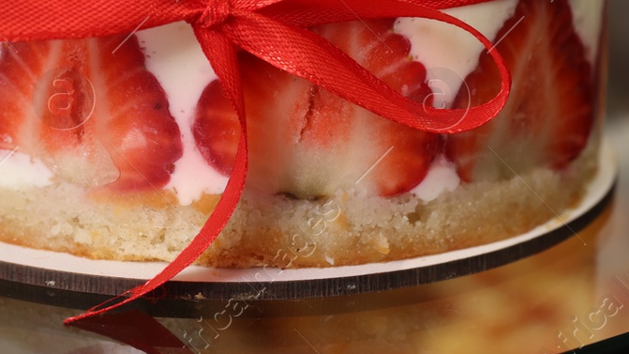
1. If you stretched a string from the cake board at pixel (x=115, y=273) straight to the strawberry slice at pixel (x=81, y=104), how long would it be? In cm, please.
About 3.4 cm
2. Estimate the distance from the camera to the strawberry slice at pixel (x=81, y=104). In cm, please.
About 47.4 cm
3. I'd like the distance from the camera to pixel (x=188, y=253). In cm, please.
About 46.2 cm
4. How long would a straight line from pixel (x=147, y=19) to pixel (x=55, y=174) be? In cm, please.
About 4.2 cm
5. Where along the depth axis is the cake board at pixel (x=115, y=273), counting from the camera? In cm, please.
About 47.5 cm
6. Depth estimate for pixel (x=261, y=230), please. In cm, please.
About 47.8 cm
